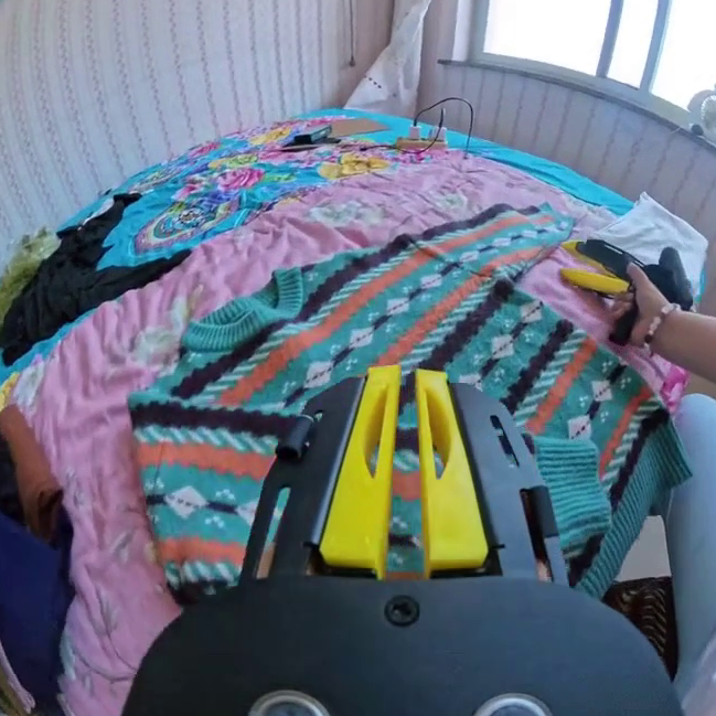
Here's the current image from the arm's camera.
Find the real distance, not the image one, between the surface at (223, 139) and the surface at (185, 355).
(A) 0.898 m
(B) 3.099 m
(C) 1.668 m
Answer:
(C)
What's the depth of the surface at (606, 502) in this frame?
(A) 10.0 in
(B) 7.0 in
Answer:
(A)
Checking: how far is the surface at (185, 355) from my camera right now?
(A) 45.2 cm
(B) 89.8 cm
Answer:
(A)
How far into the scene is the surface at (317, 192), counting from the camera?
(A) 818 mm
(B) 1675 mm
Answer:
(A)
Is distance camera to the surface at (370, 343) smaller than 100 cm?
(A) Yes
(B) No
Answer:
(A)
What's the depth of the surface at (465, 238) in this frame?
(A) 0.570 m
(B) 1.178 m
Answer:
(A)
